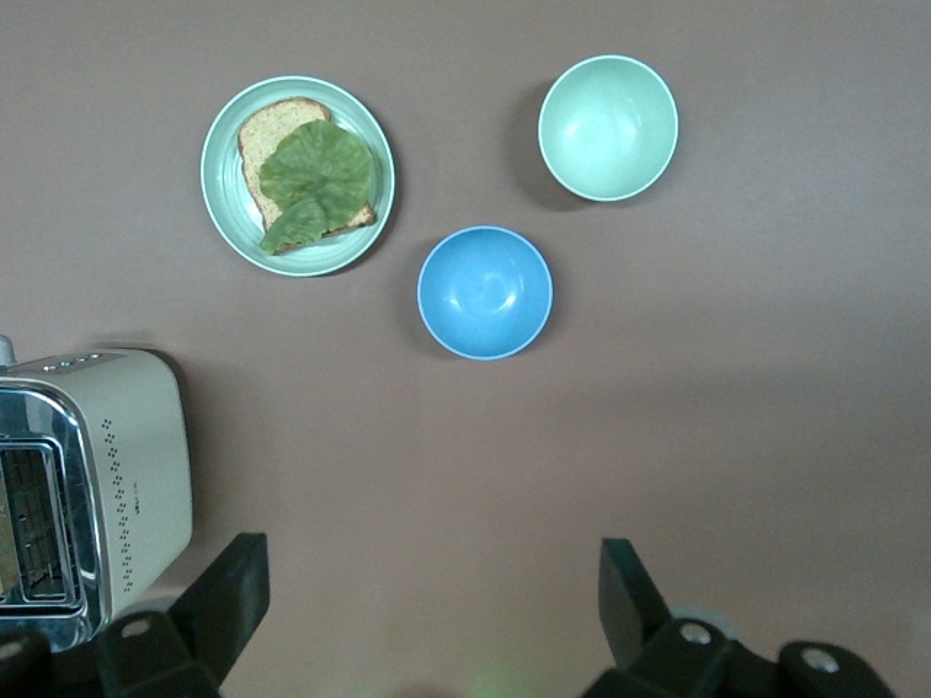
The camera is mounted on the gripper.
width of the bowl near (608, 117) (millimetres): 135
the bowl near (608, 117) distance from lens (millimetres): 579
